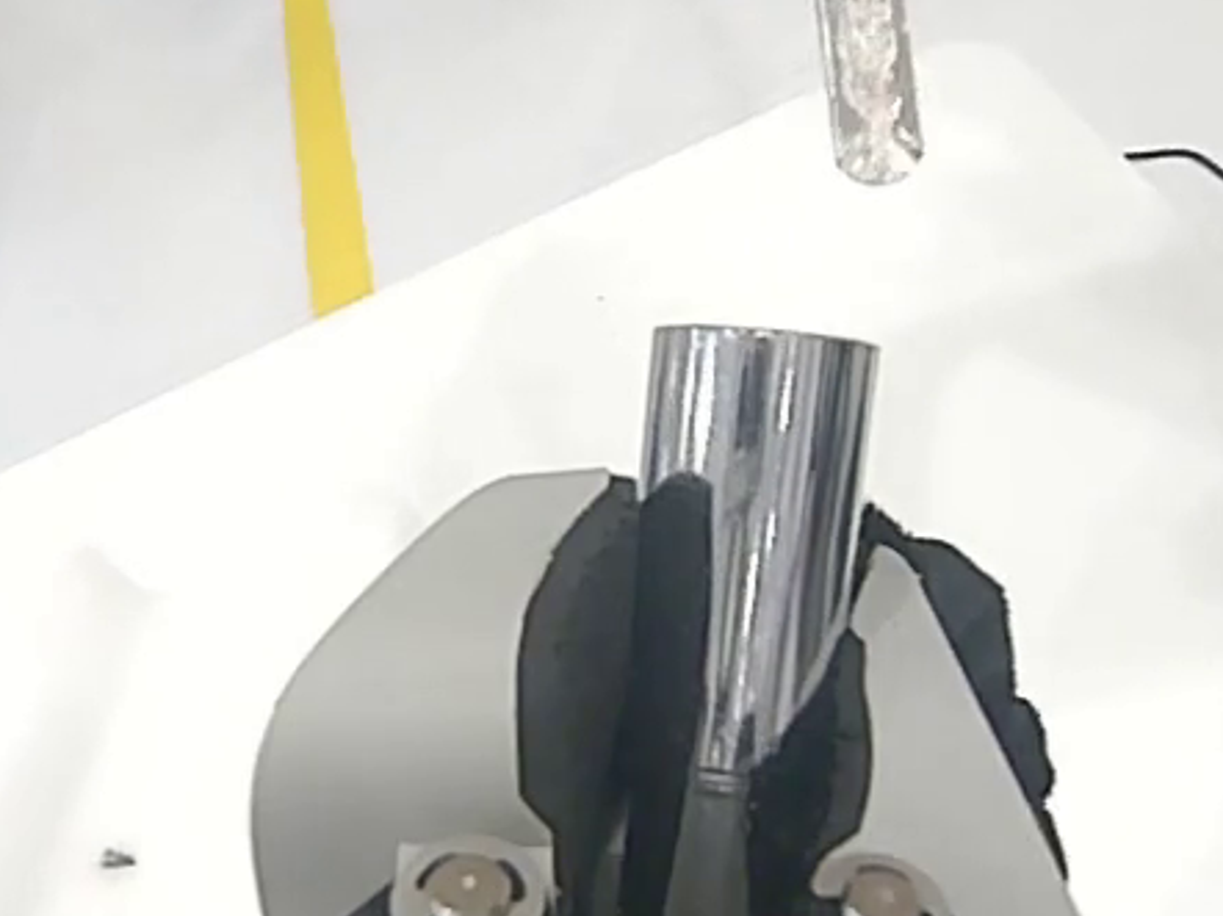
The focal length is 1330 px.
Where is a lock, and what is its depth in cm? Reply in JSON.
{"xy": [767, 446], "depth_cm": 10.4}
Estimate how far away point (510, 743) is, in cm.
9.0
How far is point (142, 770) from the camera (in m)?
0.499
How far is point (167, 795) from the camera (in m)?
0.487
